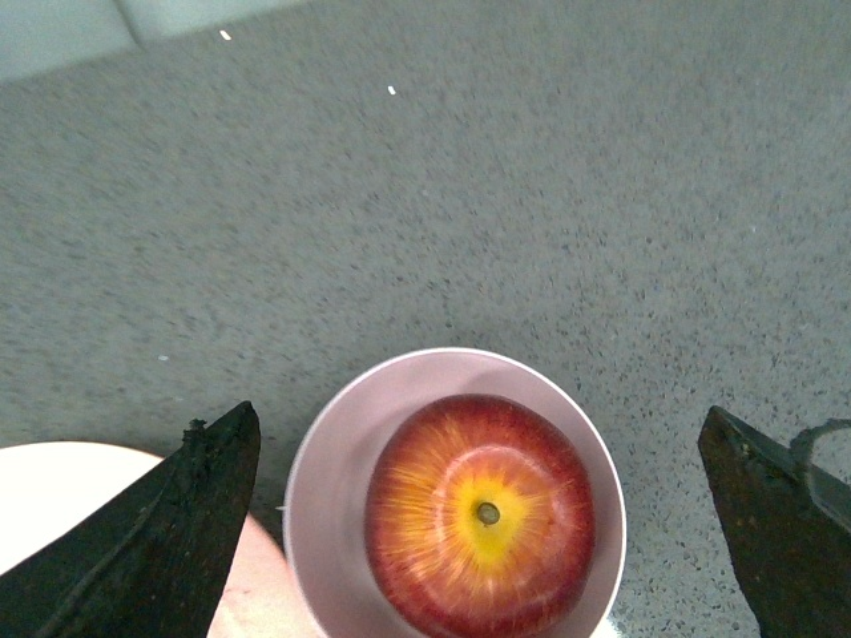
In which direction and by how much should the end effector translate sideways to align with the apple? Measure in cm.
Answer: Right by 0.6 centimetres.
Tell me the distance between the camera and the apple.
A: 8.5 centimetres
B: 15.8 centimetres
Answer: B: 15.8 centimetres
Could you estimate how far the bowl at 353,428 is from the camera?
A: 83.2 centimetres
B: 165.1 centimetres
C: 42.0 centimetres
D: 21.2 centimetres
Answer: D: 21.2 centimetres
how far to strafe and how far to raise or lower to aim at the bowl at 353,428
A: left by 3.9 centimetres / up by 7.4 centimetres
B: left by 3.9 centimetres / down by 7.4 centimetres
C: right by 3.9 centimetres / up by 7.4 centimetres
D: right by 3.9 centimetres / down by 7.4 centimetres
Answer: B: left by 3.9 centimetres / down by 7.4 centimetres
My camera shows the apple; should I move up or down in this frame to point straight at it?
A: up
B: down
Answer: B: down
